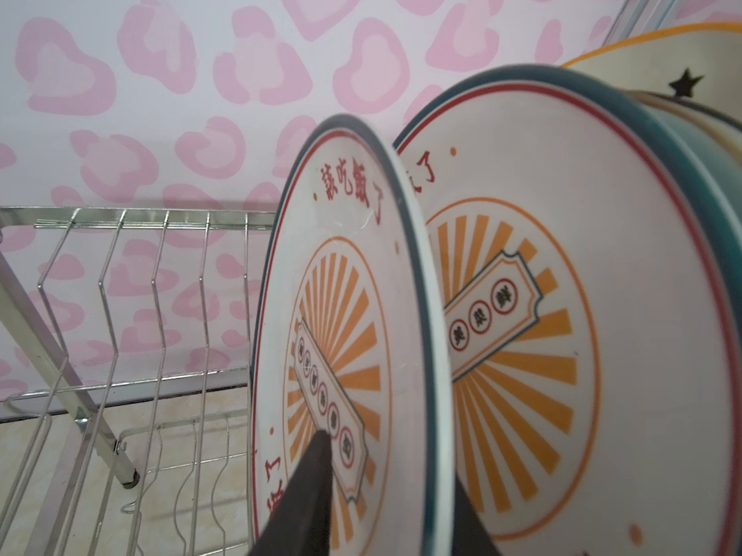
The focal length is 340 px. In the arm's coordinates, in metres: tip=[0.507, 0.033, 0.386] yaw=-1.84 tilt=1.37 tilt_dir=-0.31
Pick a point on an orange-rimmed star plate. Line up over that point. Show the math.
Orange-rimmed star plate: at (728, 70)
Spot straight below the gripper: (367, 449)
Gap right in the image ≈ 0.112 m
Gap up in the image ≈ 0.088 m
Image right, in the arm's axes = (cos(yaw), sin(yaw)) = (cos(-1.84), sin(-1.84)) = (-0.266, -0.964)
Image up, in the arm's axes = (-sin(yaw), cos(yaw)) = (0.964, -0.266)
Move = gap right × image right + gap up × image up = 0.112 × (-0.266, -0.964) + 0.088 × (0.964, -0.266) = (0.055, -0.131) m
New position = tip + move = (0.507, 0.033) + (0.055, -0.131) = (0.562, -0.098) m
Distance to move = √(0.055² + (-0.131)²) = 0.142 m
Lined up to begin with (within 0.02 m)? 0.142 ≥ 0.02, so no
